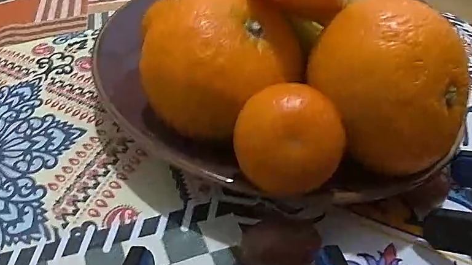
If the robot picked up the dark brown plate located at 119,83, it would carry it to the small mandarin by moving it to the right in the frame.
toward the dark brown plate located at 119,83, the camera-relative depth direction for the small mandarin: farther
Along the image's vertical axis, the small mandarin is displaced from the dark brown plate located at 119,83 in this direction: down.
